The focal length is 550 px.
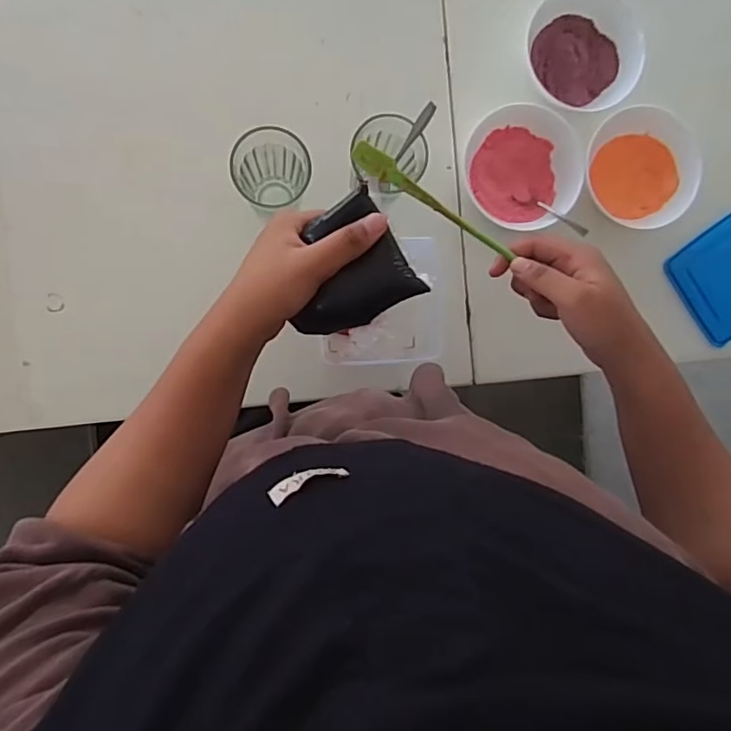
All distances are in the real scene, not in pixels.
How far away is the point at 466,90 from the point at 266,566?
0.651 m

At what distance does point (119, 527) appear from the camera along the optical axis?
1.130 feet

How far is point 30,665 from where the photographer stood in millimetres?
246

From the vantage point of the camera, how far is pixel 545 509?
0.251 metres

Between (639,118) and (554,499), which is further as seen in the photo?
(639,118)

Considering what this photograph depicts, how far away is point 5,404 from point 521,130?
68.7 centimetres

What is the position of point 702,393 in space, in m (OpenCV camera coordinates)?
(0.631, 0.053, 1.030)

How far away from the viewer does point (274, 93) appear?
65.8 centimetres

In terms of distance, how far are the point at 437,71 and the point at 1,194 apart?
53.3 cm

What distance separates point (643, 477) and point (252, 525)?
300 millimetres

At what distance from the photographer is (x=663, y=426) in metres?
0.398

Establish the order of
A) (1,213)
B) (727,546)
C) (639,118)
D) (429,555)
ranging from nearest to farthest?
(429,555), (727,546), (1,213), (639,118)

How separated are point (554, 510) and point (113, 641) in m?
0.195

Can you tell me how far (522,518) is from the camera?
0.240m

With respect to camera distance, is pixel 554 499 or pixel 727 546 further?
pixel 727 546

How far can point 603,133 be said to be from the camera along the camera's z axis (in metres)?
0.721

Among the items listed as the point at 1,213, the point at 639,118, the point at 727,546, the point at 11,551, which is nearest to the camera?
the point at 11,551

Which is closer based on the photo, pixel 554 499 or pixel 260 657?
pixel 260 657

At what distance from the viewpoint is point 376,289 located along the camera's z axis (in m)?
0.391

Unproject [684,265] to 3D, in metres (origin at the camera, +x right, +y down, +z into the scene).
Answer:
(0.422, -0.132, 0.728)

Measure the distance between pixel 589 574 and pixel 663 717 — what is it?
0.176 ft

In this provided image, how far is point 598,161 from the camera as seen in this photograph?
730 millimetres

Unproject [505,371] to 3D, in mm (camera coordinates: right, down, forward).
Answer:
(177, 7, 698)
